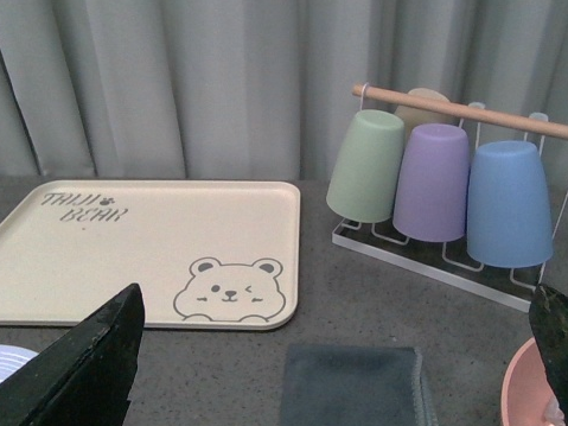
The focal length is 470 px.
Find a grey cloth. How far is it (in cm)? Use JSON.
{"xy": [355, 405], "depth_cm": 37.4}
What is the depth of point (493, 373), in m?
0.410
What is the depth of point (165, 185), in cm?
69.3
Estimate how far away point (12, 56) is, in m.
0.604
